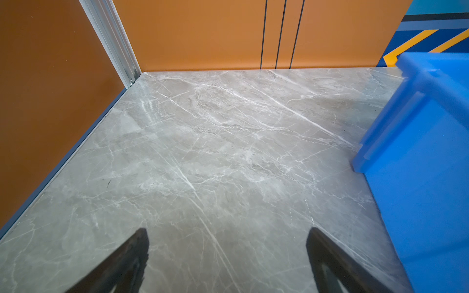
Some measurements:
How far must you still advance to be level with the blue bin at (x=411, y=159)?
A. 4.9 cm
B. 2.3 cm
A

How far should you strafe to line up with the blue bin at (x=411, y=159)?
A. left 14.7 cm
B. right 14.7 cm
B

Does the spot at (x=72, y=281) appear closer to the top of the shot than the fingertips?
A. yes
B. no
B

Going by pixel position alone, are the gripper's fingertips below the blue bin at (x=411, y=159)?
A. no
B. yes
B

